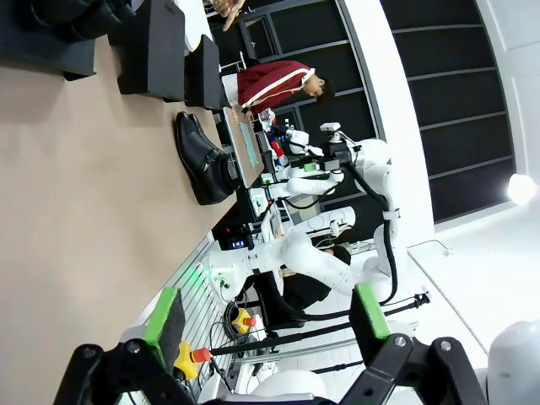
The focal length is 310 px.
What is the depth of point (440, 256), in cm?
355.3
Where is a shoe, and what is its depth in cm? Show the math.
Pixel: (205, 162)
Edge pixels: (186, 114), (222, 200)
Span in the image = sqrt((222 - 186)^2 + (200 - 114)^2) = 93 px
Actual span ≈ 25.9 cm
Depth = focal length * actual span / span in the image = 310 * 25.9 / 93 = 86.3 cm
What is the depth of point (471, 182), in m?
4.005
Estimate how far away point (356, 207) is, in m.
4.631
